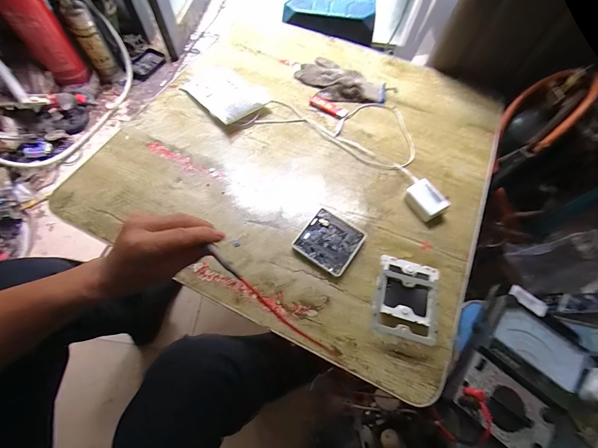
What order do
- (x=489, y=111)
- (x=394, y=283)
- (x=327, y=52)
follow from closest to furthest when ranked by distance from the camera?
1. (x=394, y=283)
2. (x=489, y=111)
3. (x=327, y=52)

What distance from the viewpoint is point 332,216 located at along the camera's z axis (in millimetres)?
473

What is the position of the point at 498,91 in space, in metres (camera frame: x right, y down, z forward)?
(0.476, -0.318, 0.690)

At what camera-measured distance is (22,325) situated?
30.3 centimetres

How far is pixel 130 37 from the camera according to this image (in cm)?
126.5

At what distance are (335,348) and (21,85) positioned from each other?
1.375 m

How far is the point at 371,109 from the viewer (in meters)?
0.599

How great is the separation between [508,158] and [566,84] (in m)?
0.149

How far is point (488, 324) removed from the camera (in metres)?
0.386

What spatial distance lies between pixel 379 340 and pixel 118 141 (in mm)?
572

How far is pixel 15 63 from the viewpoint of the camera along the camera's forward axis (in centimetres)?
101.9

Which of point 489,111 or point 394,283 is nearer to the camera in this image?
point 394,283

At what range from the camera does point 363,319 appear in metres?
0.403

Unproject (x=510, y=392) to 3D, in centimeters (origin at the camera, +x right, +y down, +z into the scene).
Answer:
(25.3, 20.3, 34.8)

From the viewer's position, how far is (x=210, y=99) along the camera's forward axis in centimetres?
58.2

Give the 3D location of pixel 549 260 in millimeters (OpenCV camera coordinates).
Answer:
(525, 76, 609)

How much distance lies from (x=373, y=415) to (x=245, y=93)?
0.718 m

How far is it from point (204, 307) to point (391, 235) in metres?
0.647

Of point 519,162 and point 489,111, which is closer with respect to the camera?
point 519,162

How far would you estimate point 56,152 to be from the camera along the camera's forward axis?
42.32 inches

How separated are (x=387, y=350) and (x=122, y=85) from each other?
1447 mm

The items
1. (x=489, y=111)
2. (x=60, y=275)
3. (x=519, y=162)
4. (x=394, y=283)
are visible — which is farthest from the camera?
(x=489, y=111)

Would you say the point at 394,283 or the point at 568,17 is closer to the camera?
the point at 394,283
